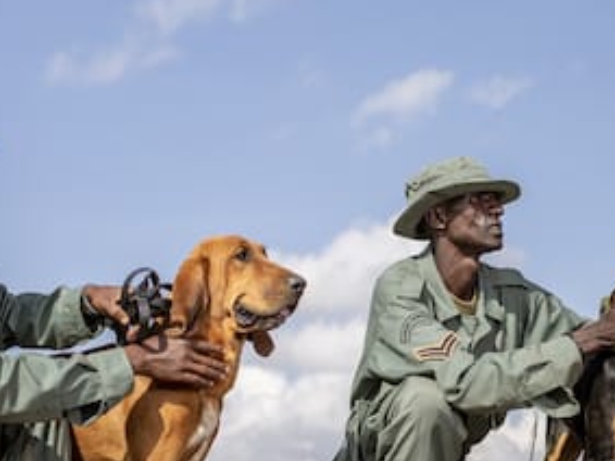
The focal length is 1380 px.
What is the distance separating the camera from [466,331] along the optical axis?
730cm

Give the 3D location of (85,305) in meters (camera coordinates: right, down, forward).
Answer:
(-1.10, 0.38, 7.06)

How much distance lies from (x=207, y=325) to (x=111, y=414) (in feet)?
1.91

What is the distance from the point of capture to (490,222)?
23.8ft

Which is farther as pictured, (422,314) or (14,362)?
(422,314)

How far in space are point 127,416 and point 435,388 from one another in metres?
1.55

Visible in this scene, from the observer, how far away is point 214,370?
6.19 metres

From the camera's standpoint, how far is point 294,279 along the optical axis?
638 cm

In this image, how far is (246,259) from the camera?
646 centimetres

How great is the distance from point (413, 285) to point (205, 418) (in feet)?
5.16

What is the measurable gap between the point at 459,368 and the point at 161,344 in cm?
150

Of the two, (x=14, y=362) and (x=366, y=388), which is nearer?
(x=14, y=362)

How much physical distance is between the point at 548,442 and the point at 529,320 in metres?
0.68

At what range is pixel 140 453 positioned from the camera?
20.3 ft

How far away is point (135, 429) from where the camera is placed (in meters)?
6.21

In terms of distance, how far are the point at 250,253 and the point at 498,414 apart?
5.67 feet

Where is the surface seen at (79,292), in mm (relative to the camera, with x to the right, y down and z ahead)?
(-1137, 314, 7092)

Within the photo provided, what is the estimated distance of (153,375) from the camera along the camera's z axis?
614 cm

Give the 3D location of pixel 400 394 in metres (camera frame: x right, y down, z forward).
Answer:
(0.47, 0.82, 6.90)

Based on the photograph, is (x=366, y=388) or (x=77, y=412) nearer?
(x=77, y=412)

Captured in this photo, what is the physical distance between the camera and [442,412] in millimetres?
6773
